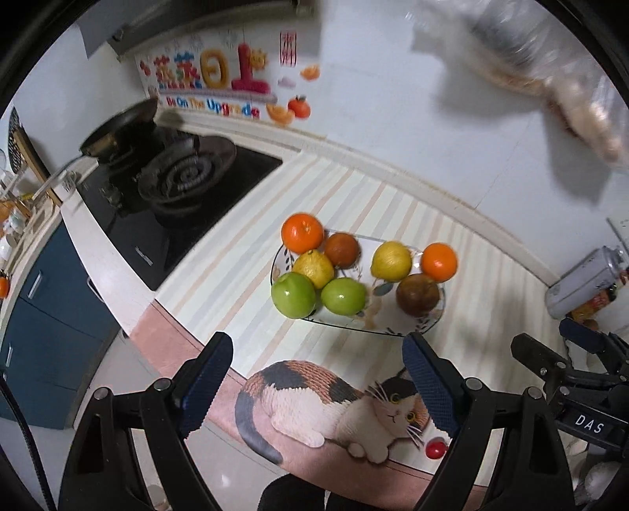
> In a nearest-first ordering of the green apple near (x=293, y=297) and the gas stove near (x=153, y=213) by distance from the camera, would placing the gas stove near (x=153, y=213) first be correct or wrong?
wrong
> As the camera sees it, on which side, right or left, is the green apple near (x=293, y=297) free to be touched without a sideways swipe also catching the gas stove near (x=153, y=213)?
right
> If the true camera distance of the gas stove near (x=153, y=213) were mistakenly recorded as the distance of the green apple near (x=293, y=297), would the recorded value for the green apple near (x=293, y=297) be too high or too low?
too high
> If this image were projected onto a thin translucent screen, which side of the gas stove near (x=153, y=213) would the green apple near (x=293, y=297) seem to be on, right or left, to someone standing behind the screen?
left
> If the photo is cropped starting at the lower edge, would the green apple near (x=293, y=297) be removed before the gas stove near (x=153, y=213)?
yes
